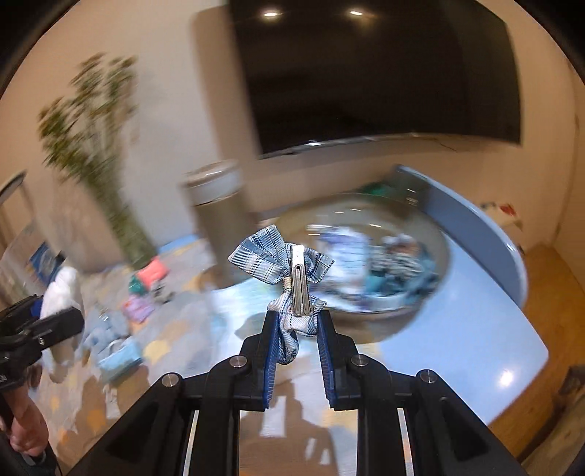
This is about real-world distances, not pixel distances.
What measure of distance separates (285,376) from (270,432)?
6.9 cm

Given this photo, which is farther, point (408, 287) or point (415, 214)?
point (415, 214)

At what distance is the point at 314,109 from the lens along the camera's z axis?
35.4cm

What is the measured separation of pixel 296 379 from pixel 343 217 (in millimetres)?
323

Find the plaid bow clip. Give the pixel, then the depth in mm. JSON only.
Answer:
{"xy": [281, 260], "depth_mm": 155}

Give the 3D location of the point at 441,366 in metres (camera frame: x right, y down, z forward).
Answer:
(0.172, 0.126, 0.201)

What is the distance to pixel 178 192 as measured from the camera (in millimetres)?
489

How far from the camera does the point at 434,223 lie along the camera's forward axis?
0.303 metres

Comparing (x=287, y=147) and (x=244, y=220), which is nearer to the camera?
(x=244, y=220)

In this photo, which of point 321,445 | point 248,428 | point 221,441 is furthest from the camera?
point 248,428

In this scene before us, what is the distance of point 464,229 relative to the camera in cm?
33.1

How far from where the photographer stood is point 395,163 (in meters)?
0.558

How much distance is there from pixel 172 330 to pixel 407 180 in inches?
22.49

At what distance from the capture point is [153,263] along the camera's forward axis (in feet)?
1.329

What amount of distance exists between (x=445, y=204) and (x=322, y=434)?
438 millimetres

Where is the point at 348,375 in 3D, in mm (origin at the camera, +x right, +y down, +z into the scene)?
(19, 41, 71)

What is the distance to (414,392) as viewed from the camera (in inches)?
2.39

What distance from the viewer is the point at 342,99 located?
0.348m
